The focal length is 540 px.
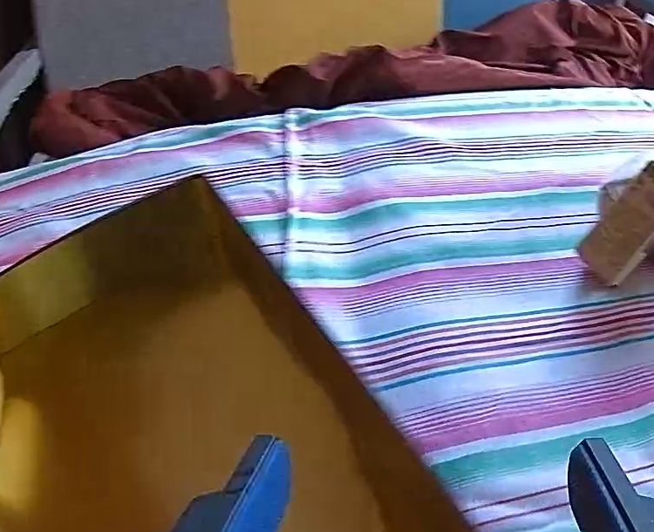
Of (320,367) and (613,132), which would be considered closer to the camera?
(320,367)

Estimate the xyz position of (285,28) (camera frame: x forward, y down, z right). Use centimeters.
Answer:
(88.6, -41.9, -8.7)

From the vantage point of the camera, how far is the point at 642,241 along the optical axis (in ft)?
0.839

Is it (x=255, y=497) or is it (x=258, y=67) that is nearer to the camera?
(x=255, y=497)

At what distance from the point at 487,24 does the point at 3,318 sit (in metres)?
0.640

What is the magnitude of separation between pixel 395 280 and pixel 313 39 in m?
0.728

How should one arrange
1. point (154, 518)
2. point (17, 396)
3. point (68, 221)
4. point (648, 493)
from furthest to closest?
point (68, 221)
point (17, 396)
point (154, 518)
point (648, 493)

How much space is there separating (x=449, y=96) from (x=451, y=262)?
0.226 metres

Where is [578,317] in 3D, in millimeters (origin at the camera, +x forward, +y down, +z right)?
(270, 27, 137)

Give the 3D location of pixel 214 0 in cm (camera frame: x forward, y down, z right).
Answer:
(84.7, -46.2, -21.2)

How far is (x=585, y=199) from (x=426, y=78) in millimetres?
200

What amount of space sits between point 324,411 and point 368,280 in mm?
89

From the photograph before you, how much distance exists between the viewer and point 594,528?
84mm

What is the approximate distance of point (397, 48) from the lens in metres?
0.919

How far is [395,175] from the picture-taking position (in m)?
0.375

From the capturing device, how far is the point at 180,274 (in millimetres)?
330

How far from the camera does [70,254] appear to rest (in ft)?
0.975

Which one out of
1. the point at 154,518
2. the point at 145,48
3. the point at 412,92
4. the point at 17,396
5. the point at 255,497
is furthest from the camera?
the point at 145,48

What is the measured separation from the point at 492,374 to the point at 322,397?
0.084 m

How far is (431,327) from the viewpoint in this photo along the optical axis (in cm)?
27.6

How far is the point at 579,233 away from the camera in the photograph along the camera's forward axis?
1.054 feet

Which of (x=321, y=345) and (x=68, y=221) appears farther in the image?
(x=68, y=221)

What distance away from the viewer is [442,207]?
0.347 metres
